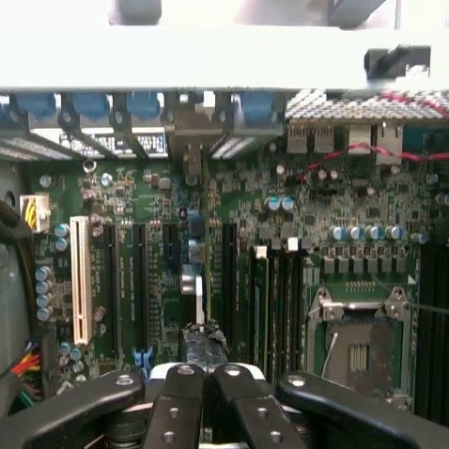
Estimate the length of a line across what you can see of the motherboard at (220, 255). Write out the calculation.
Actual span: about 27.5 cm
Edge pixels: (36, 242), (421, 271)
Span in pixels = sqrt((421 - 36)^2 + (271 - 242)^2) = 386 px
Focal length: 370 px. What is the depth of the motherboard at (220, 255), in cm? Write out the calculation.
Distance from the camera = focal length * actual span / span in pixels = 370 * 27.5 / 386 = 26.4 cm
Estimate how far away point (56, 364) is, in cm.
25.6
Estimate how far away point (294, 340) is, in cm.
26.4
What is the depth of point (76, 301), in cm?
24.8
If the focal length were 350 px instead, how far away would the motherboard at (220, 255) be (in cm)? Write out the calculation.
Distance from the camera = focal length * actual span / span in pixels = 350 * 27.5 / 386 = 24.9 cm
